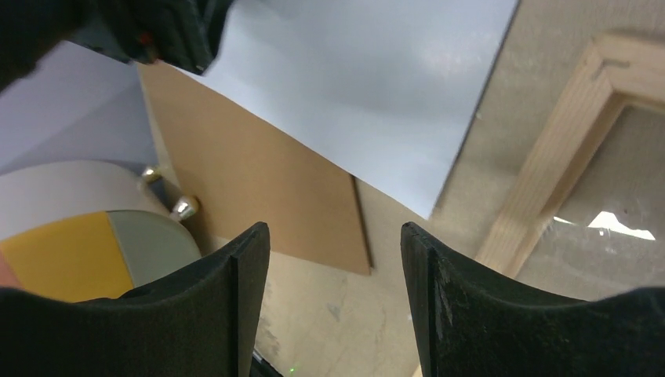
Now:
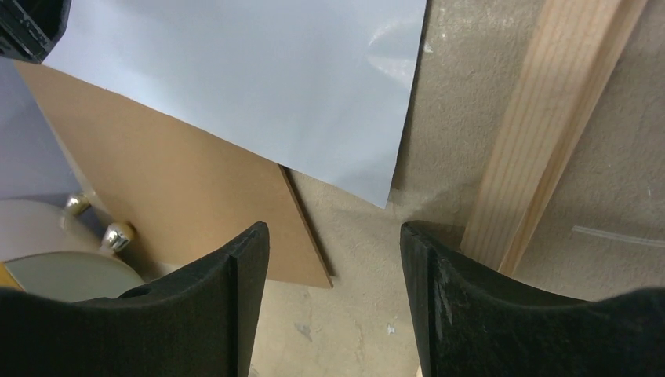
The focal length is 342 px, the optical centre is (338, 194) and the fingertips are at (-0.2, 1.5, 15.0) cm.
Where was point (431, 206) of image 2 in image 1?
[462, 224]
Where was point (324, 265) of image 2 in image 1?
[367, 256]
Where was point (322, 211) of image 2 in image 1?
[375, 214]
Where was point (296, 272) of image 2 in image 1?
[341, 260]
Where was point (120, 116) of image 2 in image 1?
[219, 112]
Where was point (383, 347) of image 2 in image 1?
[401, 332]
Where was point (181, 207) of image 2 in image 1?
[252, 193]
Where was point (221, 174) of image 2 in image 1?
[297, 173]
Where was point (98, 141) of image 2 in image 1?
[191, 128]
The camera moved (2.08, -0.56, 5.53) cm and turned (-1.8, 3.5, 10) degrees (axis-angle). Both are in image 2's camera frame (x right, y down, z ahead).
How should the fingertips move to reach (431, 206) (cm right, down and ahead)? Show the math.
In image 1: (462, 224)
Lens distortion: small
Without the rotation = (462, 224) rotated by (1.8, -3.5, -10) degrees = (441, 193)
Shift in y = 193 − 206 = -13 px
Pixels from centre = 193 − 194 = -1 px
Depth = (focal length × move down − pixels from centre × move ahead) ÷ shift = (342 × (-0.56) − (-1) × 5.53) ÷ (-13) = (-191.52 − (-5.53)) ÷ (-13) = -185.99 ÷ (-13) = 14.3 cm
Right of the camera = (x − centre x) × depth ÷ focal length = (431 − 338) × 14.3 ÷ 342 = 3.9 cm
Down from the camera = (y − centre y) × depth ÷ focal length = (206 − 194) × 14.3 ÷ 342 = 0.5 cm
Offset = (right, down, depth) − fingertips = (3.9, 0.5, 14.3) − (-0.2, 1.5, 15.0) = (4.1, -1.0, -0.7) cm
Is that point where the fingertips would close? maybe
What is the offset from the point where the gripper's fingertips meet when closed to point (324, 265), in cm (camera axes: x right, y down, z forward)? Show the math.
In image 1: (367, 256)
Lens distortion: small
Without the rotation = (367, 256) rotated by (1.8, -3.5, -10) degrees = (355, 241)
Shift in x = 355 − 324 = 31 px
Pixels from centre = 355 − 338 = 17 px
Depth = (focal length × move right − pixels from centre × move ahead) ÷ shift = (342 × 2.08 − 17 × 5.53) ÷ 31 = (711.36 − 94.01) ÷ 31 = 617.35 ÷ 31 = 19.9 cm
Right of the camera = (x − centre x) × depth ÷ focal length = (324 − 338) × 19.9 ÷ 342 = -0.8 cm
Down from the camera = (y − centre y) × depth ÷ focal length = (265 − 194) × 19.9 ÷ 342 = 4.1 cm
Offset = (right, down, depth) − fingertips = (-0.8, 4.1, 19.9) − (-0.2, 1.5, 15.0) = (-0.6, 2.6, 4.9) cm
Is that point where the fingertips would close? no
